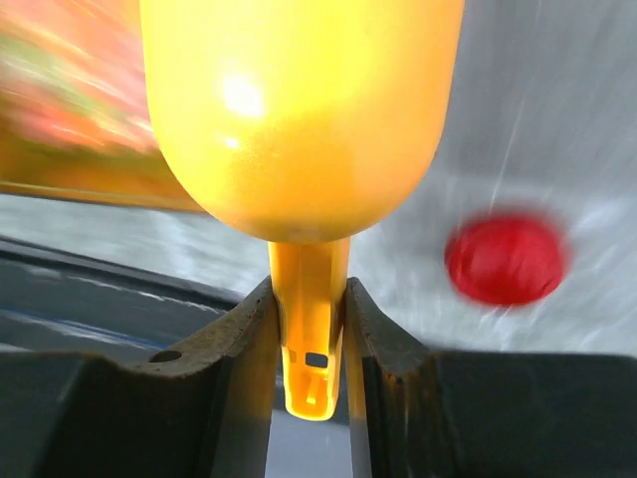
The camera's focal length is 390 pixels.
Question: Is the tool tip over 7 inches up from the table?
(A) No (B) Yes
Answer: (A)

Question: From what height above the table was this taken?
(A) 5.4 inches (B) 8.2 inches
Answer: (B)

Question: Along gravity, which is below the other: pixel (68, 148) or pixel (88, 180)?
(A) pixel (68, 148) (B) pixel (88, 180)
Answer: (A)

